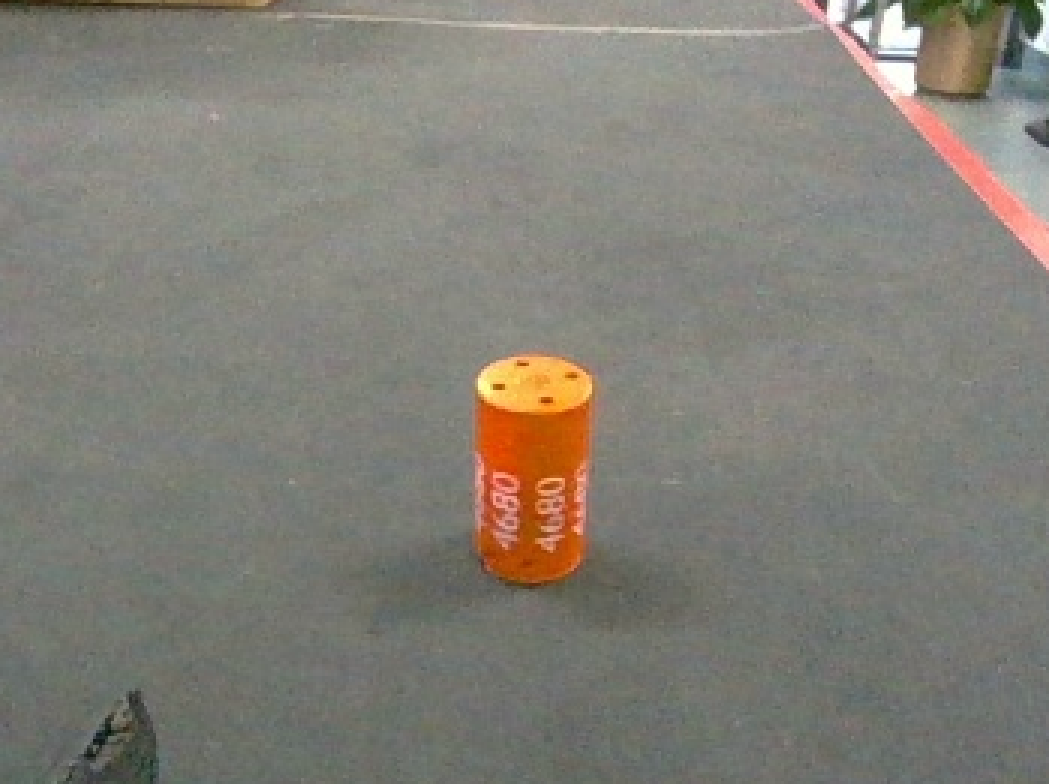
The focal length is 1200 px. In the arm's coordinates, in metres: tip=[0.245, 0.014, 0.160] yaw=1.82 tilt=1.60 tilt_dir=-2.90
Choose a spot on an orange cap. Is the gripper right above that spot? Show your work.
Orange cap: at (533, 398)
Where the gripper would land: below the image
Error right in the image ≈ 0.007 m
Error up in the image ≈ 0.339 m
Image right, in the arm's axes = (cos(yaw), sin(yaw)) = (cos(1.82), sin(1.82)) = (-0.247, 0.969)
Image up, in the arm's axes = (-sin(yaw), cos(yaw)) = (-0.969, -0.247)
Move = error right × image right + error up × image up = 0.007 × (-0.247, 0.969) + 0.339 × (-0.969, -0.247) = (-0.330, -0.077) m
Goal = tip + move = (0.245, 0.014) + (-0.330, -0.077) = (-0.085, -0.063) m
Distance to move = √((-0.330)² + (-0.077)²) = 0.339 m
Lined up (within 0.02 m)? 0.339 ≥ 0.02, so no
